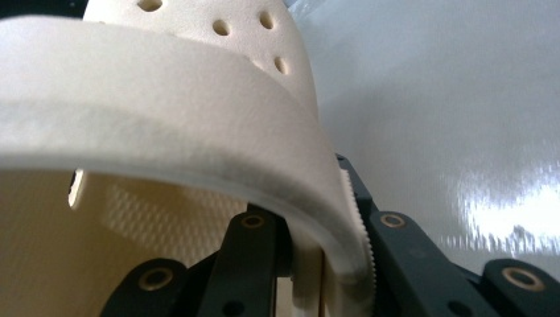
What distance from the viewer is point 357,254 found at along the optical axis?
0.208 feet

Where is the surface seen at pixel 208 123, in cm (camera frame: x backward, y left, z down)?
(-5.0, 1.2, -0.6)

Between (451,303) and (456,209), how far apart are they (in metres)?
0.28

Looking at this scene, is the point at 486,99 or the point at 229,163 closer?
the point at 229,163

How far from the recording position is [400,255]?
0.198 feet

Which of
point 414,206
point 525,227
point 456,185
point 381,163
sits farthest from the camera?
point 381,163

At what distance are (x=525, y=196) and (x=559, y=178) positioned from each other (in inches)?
1.04

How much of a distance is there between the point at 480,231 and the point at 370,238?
10.09 inches

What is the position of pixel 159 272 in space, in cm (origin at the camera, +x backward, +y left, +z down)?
(-6.1, 2.5, 2.4)

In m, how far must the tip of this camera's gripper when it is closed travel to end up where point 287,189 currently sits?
0.06

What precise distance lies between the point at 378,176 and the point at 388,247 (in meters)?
0.32

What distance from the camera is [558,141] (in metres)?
0.24

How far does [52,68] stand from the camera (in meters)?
0.05

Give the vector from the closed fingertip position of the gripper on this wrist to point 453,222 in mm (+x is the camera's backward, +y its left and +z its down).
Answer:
(-171, -165, 55)

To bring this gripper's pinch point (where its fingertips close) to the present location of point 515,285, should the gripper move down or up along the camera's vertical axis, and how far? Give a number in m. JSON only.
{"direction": "down", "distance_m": 0.016}

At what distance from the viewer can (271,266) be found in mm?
60

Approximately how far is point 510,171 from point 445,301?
0.931 feet

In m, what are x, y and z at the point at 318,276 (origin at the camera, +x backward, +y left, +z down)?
(-0.075, -0.010, 0.031)

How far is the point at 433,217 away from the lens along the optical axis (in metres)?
0.30

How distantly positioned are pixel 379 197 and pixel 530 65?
198 millimetres

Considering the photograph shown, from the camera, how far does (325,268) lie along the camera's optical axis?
72 mm

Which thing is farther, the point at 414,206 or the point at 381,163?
the point at 381,163

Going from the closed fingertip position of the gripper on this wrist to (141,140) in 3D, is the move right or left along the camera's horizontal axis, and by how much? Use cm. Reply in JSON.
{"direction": "left", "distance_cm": 3.1}

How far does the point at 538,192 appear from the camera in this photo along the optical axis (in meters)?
0.24

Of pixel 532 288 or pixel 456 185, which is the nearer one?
pixel 532 288

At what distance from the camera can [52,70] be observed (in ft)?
0.15

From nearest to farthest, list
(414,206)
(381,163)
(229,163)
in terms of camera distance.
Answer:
(229,163) < (414,206) < (381,163)
